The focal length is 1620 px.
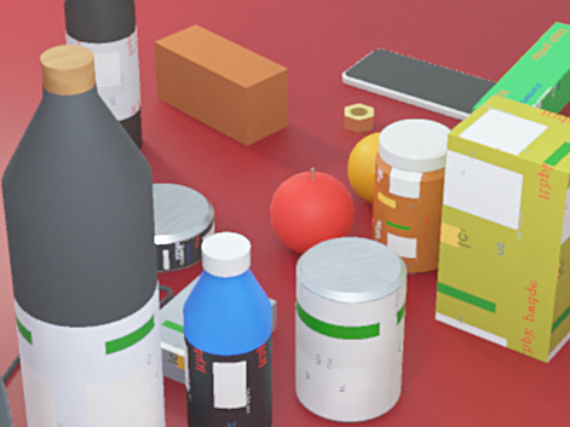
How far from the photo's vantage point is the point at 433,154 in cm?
120.7

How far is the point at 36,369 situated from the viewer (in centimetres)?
98.0

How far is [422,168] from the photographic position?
120.9 centimetres

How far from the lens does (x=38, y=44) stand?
1598mm

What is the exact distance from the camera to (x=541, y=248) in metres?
1.126

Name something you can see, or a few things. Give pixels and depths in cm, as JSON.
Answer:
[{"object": "bottle", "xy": [228, 357], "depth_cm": 102.7}, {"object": "block", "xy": [222, 84], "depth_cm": 142.3}, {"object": "box", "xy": [520, 225], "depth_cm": 112.8}]

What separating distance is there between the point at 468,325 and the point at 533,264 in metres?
0.087

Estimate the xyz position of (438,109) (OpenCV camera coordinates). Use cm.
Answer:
(14.0, -9.5, 147.8)

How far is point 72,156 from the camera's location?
35.61 inches

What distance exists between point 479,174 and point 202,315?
0.235 meters

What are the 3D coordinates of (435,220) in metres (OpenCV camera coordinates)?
(0.115, 0.006, 1.235)

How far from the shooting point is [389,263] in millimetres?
1085

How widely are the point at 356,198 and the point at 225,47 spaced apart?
20.8 cm

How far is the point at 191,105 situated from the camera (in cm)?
147.0
